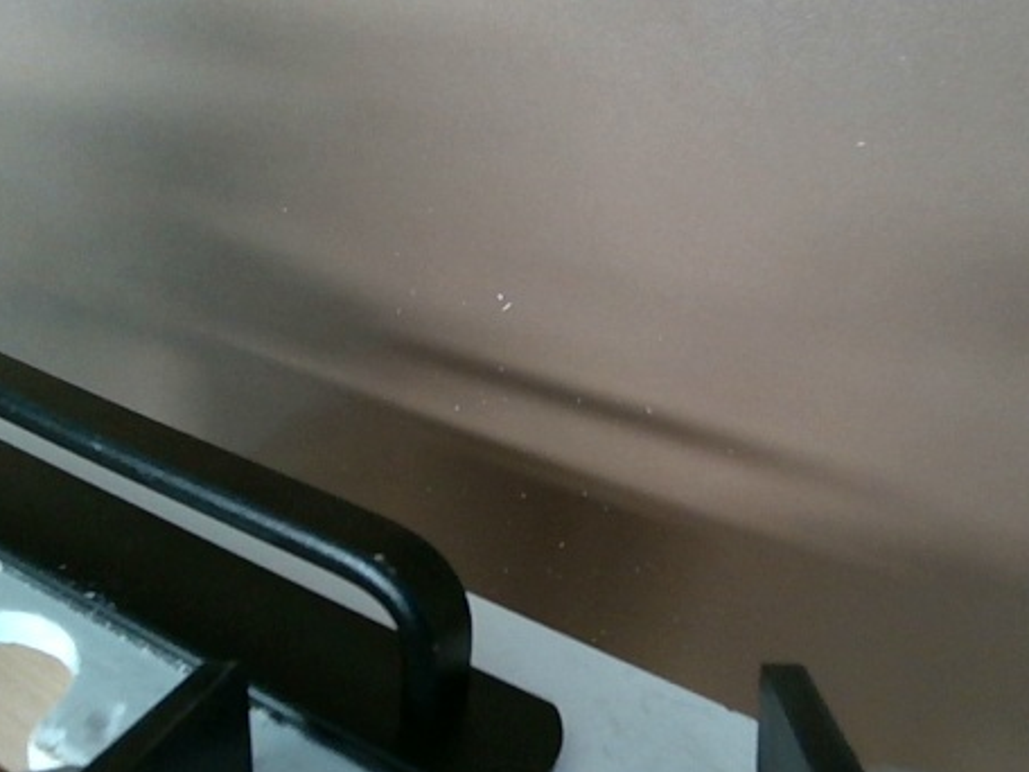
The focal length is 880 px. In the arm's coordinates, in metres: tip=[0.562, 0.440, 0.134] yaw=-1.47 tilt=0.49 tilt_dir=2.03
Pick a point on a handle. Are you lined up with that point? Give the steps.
Handle: pixel (287, 515)
Where the gripper would land: (510, 680)
Gap right in the image ≈ -0.035 m
Gap up in the image ≈ 0.035 m
Image right, in the arm's axes = (cos(yaw), sin(yaw)) = (cos(-1.47), sin(-1.47)) = (0.101, -0.995)
Image up, in the arm's axes = (-sin(yaw), cos(yaw)) = (0.995, 0.101)
Move = gap right · image right + gap up · image up = -0.035 · (0.101, -0.995) + 0.035 · (0.995, 0.101) = (0.031, 0.038) m
Goal = tip + move = (0.562, 0.440) + (0.031, 0.038) = (0.593, 0.478) m
Distance to move = √(0.031² + 0.038²) = 0.049 m
Lined up (within 0.02 m)? 0.049 ≥ 0.02, so no
